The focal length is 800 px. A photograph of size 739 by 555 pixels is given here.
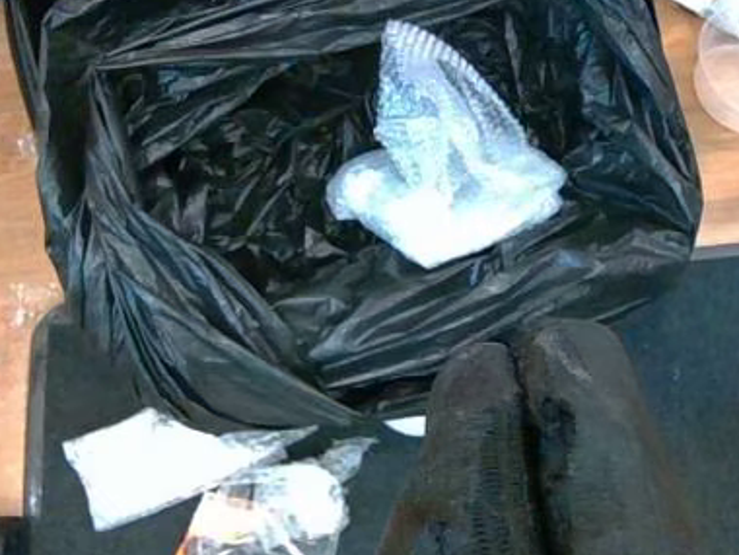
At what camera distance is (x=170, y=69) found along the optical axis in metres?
0.596

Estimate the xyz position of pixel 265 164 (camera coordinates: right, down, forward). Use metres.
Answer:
(-0.093, -0.103, 0.736)

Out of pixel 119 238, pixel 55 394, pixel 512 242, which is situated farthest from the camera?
pixel 55 394

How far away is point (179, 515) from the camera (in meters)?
0.756

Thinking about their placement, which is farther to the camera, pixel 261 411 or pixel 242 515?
pixel 242 515

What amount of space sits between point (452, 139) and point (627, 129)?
0.531ft

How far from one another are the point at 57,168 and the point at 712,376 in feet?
2.158

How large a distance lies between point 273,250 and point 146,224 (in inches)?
7.66

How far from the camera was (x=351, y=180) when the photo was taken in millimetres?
699

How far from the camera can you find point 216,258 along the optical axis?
1.897ft

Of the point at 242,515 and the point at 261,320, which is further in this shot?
the point at 242,515

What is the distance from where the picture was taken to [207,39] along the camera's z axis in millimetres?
587

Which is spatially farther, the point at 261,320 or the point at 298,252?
the point at 298,252

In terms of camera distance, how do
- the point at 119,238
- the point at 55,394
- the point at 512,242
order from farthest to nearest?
the point at 55,394 → the point at 512,242 → the point at 119,238

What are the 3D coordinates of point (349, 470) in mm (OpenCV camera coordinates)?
(-17, 182, 771)

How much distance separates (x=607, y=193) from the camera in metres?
0.682

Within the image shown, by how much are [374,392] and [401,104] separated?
22.9 cm

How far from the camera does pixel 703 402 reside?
31.96 inches

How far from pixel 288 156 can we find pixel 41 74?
0.743 feet

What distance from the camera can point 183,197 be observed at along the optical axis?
689mm

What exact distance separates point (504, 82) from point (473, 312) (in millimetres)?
276

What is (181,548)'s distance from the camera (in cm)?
74.3

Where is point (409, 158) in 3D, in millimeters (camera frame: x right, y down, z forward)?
(34, -98, 654)
